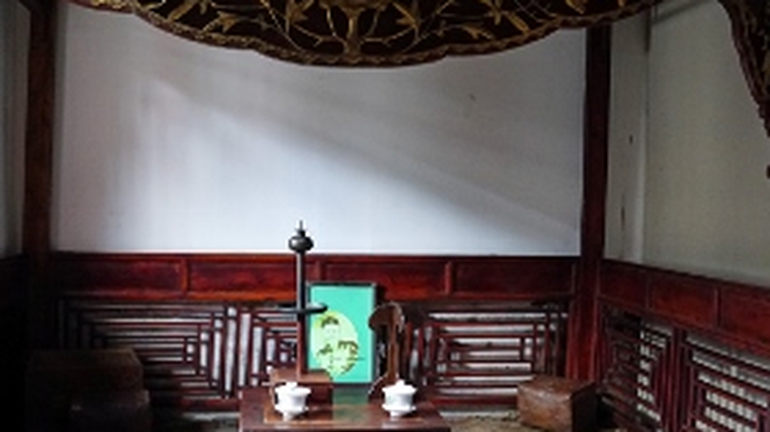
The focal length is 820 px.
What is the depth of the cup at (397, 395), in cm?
248.7
